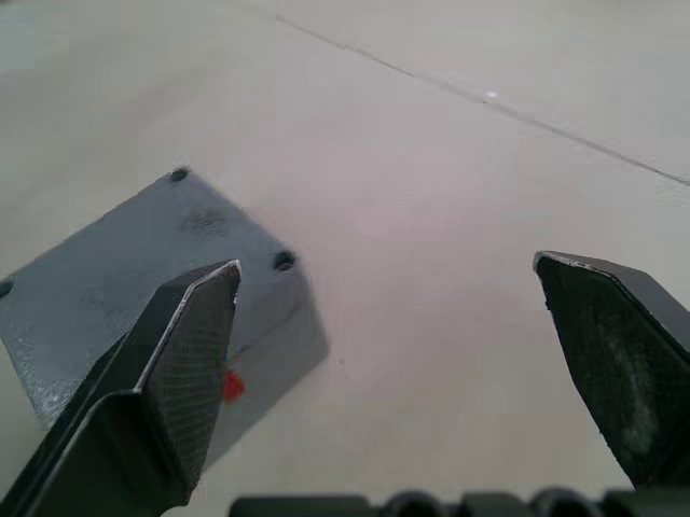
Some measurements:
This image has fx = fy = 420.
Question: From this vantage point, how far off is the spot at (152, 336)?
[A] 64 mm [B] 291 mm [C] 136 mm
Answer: A

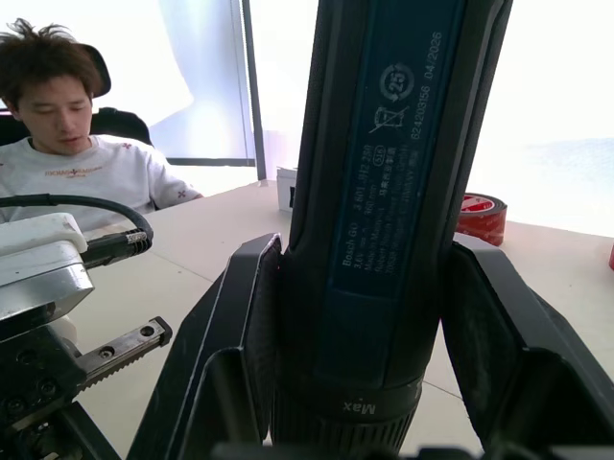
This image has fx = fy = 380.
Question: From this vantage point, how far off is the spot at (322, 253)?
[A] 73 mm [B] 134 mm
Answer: A

